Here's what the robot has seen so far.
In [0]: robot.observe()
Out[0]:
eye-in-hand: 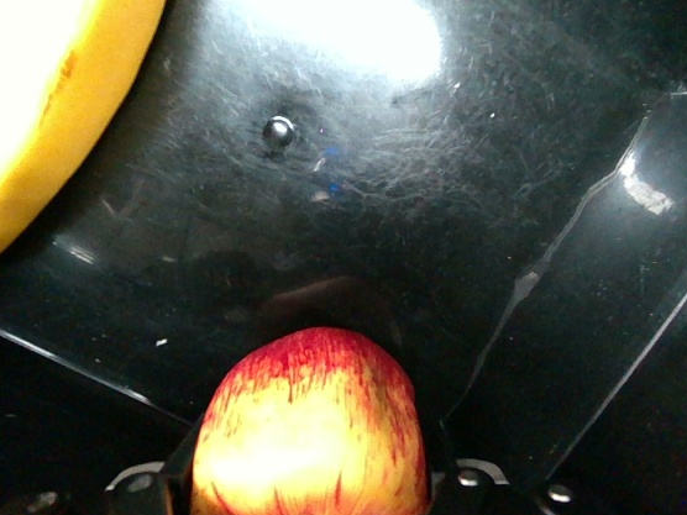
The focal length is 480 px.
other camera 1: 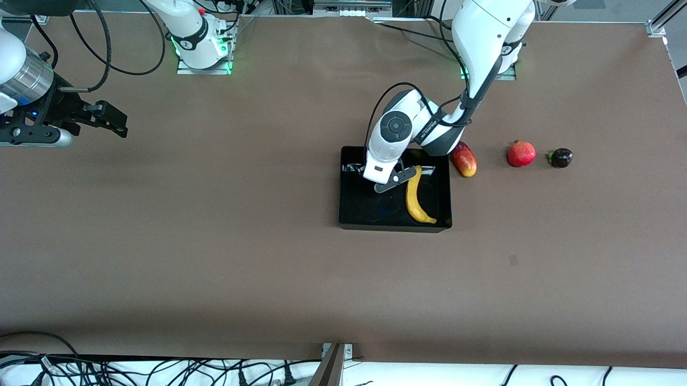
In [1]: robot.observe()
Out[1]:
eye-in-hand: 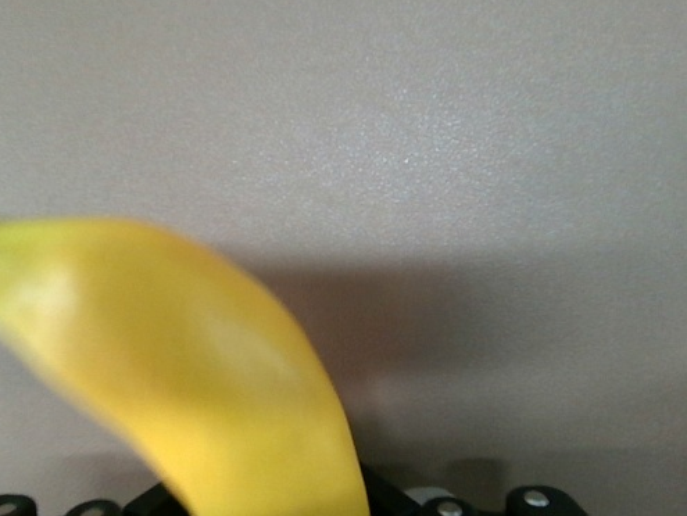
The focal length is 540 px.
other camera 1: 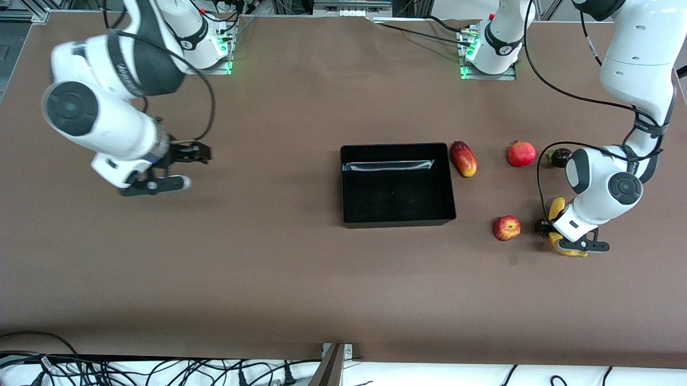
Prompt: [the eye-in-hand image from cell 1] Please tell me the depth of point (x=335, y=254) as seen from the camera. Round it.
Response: 0.14 m

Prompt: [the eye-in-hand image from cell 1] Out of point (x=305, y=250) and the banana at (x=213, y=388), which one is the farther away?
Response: Point (x=305, y=250)

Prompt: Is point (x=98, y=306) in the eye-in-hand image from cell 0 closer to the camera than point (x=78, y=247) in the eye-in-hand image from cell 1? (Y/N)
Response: N

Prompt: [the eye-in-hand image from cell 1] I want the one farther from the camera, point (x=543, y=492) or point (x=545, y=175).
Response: Point (x=545, y=175)

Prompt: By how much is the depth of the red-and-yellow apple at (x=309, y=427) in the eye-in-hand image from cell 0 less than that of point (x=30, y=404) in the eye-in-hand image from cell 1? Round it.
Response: 0.04 m

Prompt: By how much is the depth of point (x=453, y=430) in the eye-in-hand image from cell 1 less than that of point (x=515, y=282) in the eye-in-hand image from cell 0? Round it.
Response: 0.02 m

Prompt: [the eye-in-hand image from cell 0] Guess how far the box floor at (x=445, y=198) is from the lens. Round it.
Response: 0.16 m

